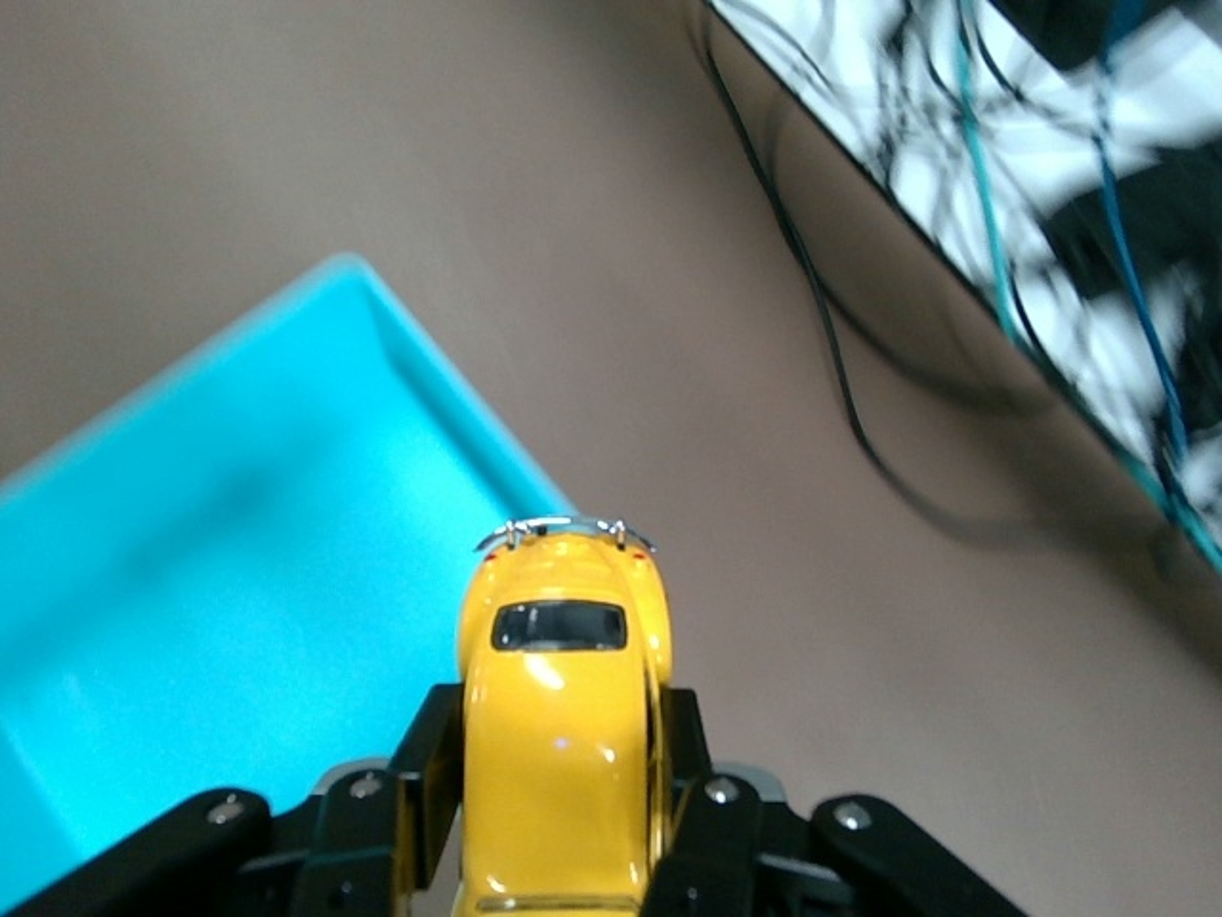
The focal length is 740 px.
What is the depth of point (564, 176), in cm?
50.3
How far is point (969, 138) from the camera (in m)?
0.52
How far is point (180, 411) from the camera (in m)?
0.36
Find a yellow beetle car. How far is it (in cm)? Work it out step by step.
Pixel: (564, 736)
Endpoints: (463, 716), (663, 720)
Size in the image = √((663 − 463)² + (720 − 716)²) = 200 px
Real size ≈ 3.7 cm
Distance = focal length × real size / size in the image = 740 × 3.7 / 200 = 13.7 cm
